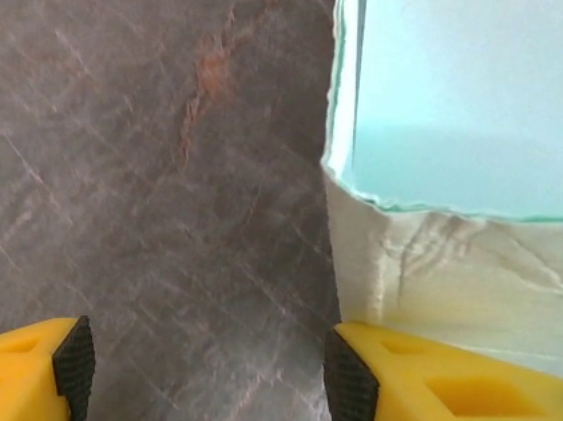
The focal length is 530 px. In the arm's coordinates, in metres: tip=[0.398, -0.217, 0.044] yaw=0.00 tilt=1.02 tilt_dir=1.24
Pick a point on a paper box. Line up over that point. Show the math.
Paper box: at (480, 259)
Spot straight below the gripper: (149, 360)
Offset right in the picture: about 0.017 m
Offset up in the picture: about 0.005 m
Picture right, in the arm's axes = (cos(yaw), sin(yaw)) = (cos(0.00), sin(0.00)) = (1.000, 0.000)
Picture up, in the arm's axes = (-sin(yaw), cos(yaw)) = (0.000, 1.000)
Move = offset right * picture right + offset up * picture up = 0.017 * (1.000, 0.000) + 0.005 * (0.000, 1.000) = (0.017, 0.005) m
Target = tip + move = (0.398, -0.217) + (0.017, 0.005) = (0.415, -0.212) m
Length of the move = sqrt(0.017^2 + 0.005^2) = 0.018 m
Lined up before the move (within 0.02 m)? 0.018 < 0.02, so yes
